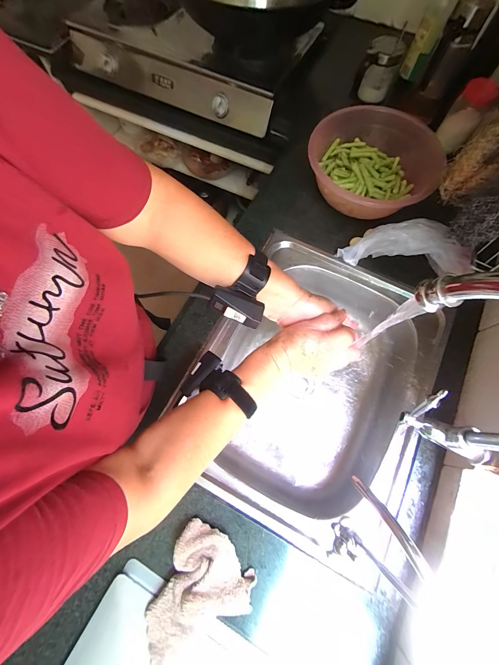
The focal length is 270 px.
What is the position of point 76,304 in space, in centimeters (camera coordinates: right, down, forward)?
(-14.9, -2.4, 23.1)

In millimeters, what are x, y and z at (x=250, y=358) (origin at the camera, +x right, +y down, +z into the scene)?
(2, 36, 364)

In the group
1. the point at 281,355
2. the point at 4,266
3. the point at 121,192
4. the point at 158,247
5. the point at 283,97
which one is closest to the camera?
the point at 4,266

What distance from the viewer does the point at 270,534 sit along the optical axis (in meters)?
0.40

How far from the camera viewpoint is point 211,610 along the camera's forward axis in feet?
1.11

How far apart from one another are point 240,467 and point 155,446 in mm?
264

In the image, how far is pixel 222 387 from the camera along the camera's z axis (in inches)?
13.27

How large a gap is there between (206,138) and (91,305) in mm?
872

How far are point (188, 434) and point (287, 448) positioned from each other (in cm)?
32.3

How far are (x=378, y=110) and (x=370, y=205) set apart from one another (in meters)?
0.24

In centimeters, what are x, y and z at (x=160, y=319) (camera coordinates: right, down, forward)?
(-19.5, -2.8, 59.1)

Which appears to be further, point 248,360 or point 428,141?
point 428,141

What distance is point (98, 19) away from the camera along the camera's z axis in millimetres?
808

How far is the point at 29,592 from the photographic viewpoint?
0.496 feet

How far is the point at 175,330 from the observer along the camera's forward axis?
49.5 centimetres

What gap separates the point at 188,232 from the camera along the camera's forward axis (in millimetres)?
313

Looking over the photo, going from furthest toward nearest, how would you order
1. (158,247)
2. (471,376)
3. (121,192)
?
(471,376) → (158,247) → (121,192)

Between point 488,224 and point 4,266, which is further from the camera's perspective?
point 488,224

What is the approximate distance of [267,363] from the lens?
35.7 cm

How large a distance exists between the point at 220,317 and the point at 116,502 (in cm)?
33.2

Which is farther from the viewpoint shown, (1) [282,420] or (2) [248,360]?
(1) [282,420]

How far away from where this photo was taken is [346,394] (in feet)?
1.92

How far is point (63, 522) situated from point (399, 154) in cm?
79.5
